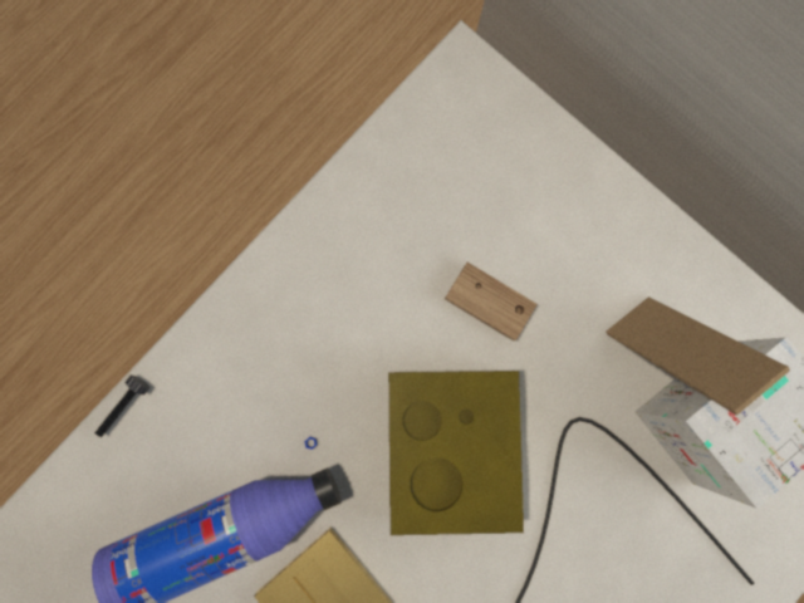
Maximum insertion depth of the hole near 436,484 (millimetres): 8
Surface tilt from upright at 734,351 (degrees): 34
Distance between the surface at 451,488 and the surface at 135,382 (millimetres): 269
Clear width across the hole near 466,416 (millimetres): 12
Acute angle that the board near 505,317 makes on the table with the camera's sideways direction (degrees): 31
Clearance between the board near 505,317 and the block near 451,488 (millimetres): 26
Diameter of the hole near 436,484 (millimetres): 40
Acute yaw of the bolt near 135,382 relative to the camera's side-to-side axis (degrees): 53
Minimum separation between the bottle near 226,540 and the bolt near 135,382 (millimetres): 82
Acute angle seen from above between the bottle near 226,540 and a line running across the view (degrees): 23
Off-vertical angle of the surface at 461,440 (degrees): 90
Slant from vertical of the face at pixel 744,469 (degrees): 90
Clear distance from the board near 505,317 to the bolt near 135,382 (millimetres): 257
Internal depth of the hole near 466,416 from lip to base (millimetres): 4
